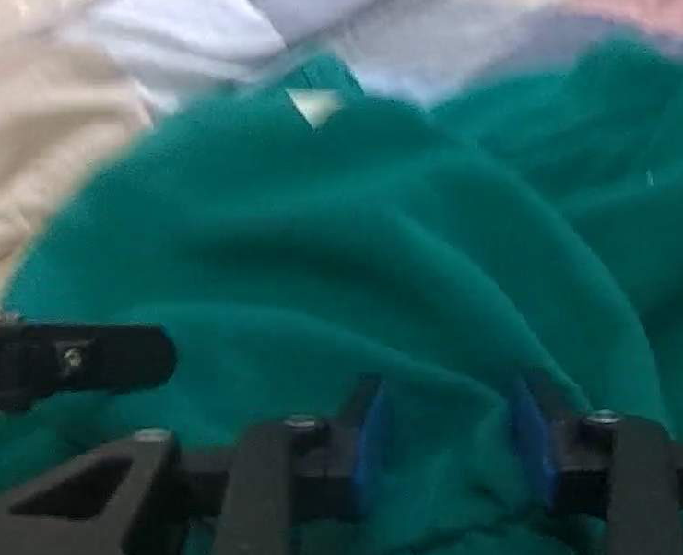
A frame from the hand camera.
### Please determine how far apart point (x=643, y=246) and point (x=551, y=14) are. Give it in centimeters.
41.8cm

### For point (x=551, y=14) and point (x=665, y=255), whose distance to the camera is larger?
point (x=551, y=14)

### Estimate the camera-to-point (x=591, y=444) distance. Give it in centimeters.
9.8cm

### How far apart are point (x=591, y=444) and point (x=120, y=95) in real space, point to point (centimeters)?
49.2cm

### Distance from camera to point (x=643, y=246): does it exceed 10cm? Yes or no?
yes

